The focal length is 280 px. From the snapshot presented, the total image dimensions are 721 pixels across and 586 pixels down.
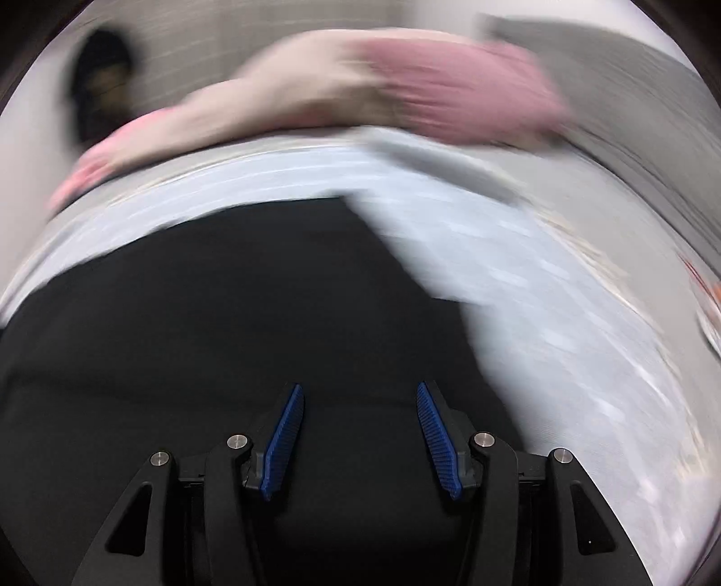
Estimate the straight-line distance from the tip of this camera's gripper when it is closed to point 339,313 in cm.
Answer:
6.1

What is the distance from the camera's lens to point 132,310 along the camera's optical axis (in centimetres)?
16.4

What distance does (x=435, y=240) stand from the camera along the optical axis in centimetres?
26.1

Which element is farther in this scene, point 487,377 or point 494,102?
point 494,102

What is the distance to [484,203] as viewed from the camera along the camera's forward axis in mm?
324

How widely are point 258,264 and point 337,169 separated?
0.255 m

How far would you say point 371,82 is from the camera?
48.7 cm

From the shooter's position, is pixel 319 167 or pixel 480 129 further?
pixel 480 129

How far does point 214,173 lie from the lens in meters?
0.386

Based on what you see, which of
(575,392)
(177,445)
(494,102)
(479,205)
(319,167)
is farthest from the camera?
(494,102)

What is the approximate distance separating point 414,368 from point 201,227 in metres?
0.242

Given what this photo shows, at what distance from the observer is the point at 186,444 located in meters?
0.106

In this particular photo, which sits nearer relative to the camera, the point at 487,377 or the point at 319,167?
the point at 487,377

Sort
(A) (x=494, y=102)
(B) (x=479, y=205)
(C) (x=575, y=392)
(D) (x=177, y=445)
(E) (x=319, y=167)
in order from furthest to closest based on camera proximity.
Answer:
(A) (x=494, y=102), (E) (x=319, y=167), (B) (x=479, y=205), (C) (x=575, y=392), (D) (x=177, y=445)

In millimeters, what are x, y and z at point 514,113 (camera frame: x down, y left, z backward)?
(-507, -383, -481)

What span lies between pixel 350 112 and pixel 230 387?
0.650 m

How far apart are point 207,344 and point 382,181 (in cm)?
30.8

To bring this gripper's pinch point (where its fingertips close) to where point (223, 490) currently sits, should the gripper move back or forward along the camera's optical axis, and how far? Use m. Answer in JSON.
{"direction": "back", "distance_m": 0.078}

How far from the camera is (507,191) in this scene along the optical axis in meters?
0.321

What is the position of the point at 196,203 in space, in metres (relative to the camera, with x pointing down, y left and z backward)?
(-0.157, 0.232, -0.316)

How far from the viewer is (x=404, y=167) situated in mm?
390

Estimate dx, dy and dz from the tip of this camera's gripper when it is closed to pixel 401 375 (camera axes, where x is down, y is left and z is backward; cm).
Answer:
(-0.4, -2.0, -1.8)

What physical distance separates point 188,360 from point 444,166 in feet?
1.281

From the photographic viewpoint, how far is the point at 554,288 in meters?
0.222

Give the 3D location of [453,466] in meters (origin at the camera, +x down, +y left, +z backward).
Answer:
(0.042, -0.025, -0.066)

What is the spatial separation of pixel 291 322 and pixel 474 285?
151 mm

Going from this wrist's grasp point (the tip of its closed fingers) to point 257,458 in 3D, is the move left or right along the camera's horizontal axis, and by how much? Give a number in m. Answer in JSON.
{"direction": "left", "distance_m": 0.030}
